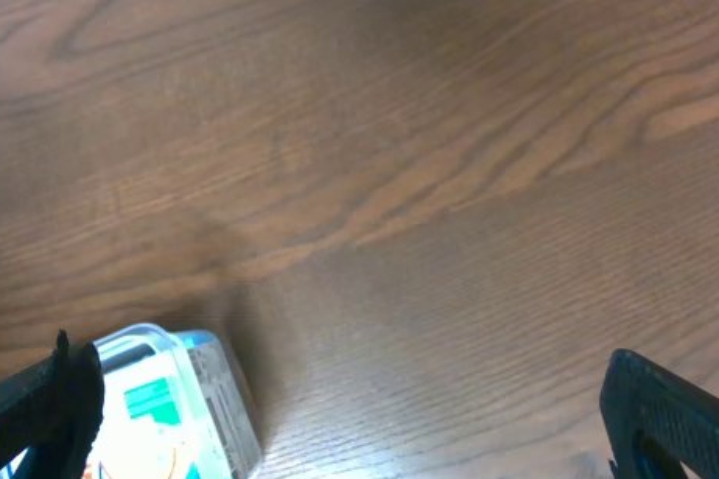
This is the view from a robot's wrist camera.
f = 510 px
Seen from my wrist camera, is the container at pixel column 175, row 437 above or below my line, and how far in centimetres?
Down 20.3 cm.

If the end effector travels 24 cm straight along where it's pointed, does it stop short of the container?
No.

